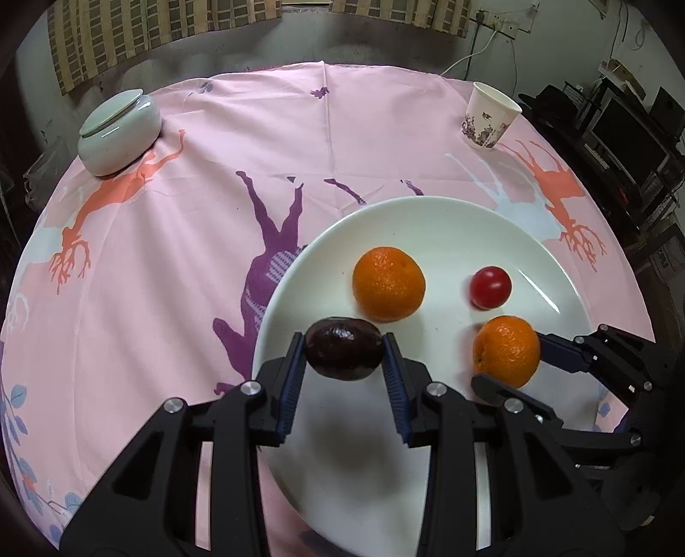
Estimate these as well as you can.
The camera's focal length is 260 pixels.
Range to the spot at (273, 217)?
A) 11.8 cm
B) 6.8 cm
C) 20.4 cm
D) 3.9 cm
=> C)
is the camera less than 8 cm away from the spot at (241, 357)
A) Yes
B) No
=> B)
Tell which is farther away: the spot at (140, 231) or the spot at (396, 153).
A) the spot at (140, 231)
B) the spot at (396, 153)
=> B)
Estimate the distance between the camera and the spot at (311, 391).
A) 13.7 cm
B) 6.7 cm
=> A)
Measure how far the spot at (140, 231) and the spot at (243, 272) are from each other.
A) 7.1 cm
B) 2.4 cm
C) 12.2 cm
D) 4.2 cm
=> C)
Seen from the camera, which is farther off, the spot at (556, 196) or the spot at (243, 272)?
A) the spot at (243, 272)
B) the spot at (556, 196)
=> B)
